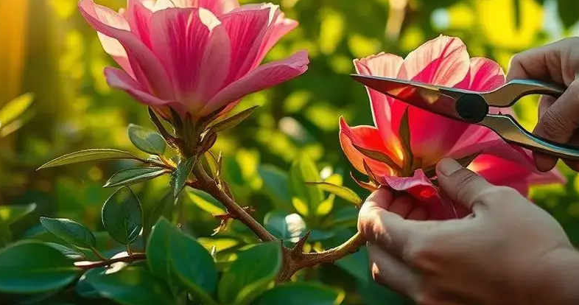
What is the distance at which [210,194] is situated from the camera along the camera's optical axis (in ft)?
2.09

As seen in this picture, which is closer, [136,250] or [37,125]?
[136,250]

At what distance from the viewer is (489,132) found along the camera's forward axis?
0.68 meters

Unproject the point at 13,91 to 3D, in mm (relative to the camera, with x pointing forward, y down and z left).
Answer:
(1584, -141, 638)

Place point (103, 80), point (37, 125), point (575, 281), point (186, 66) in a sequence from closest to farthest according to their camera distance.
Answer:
point (575, 281) → point (186, 66) → point (37, 125) → point (103, 80)

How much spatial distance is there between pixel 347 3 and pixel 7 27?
82 cm

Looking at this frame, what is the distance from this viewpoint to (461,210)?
2.09 ft

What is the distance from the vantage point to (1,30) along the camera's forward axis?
1.64m

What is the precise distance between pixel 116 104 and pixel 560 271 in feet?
4.54

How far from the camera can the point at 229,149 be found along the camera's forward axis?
72.0 inches

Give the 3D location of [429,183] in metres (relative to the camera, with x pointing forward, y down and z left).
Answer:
(0.60, 0.03, -0.12)

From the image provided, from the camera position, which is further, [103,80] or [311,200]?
[103,80]

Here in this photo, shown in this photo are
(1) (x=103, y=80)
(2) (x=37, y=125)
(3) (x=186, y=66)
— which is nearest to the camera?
(3) (x=186, y=66)

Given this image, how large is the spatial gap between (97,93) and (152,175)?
49.3 inches

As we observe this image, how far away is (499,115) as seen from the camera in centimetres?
69

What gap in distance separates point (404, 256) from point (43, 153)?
0.91m

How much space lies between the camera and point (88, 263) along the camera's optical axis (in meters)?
0.58

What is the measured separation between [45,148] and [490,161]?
1.00 meters

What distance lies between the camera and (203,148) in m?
0.62

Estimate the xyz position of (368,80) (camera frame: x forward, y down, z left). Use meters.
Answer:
(0.65, -0.07, -0.08)

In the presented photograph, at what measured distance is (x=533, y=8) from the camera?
1802 mm

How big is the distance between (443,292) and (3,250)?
1.15 ft

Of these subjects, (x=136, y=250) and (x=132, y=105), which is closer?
(x=136, y=250)
